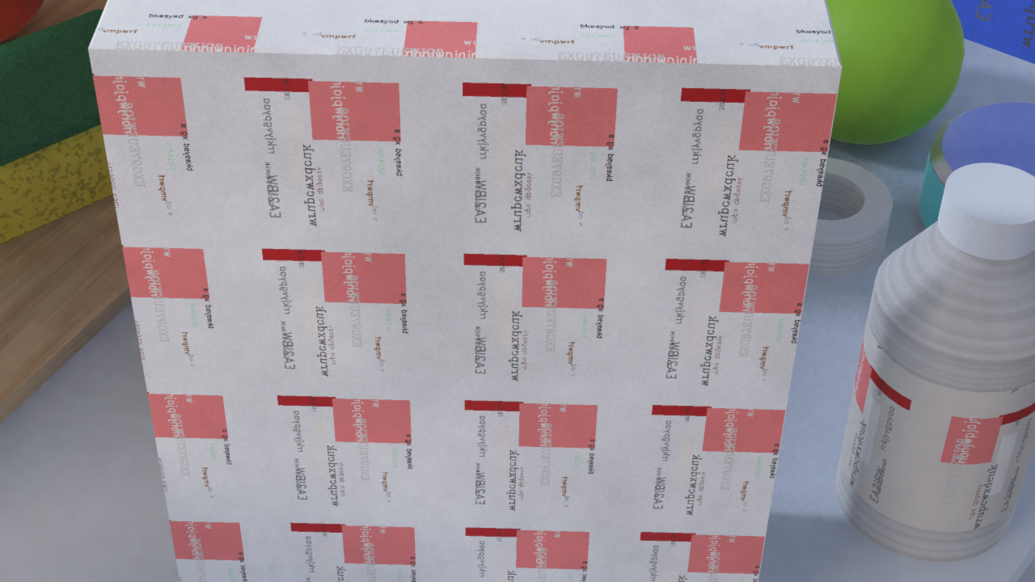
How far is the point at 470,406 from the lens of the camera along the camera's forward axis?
0.46 metres

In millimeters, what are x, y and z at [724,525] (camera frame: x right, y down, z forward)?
(60, 67, 485)

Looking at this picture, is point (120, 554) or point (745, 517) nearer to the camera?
point (745, 517)

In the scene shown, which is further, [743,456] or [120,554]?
[120,554]

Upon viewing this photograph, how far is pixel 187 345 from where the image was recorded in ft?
1.46

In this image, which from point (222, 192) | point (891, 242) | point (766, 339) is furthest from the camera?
point (891, 242)

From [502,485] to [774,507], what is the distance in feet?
0.43

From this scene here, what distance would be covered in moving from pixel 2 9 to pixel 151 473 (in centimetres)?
26.4

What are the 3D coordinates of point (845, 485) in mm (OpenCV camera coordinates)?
(109, 65, 561)

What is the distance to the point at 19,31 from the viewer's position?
2.552ft

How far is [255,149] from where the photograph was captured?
15.88 inches

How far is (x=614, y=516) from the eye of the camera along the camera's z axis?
1.586ft

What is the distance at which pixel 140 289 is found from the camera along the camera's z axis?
432 millimetres

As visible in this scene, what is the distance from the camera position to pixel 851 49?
68.3 cm

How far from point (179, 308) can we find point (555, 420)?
105 millimetres

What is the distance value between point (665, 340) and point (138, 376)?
0.811 ft

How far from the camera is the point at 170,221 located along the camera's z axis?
41.8 cm
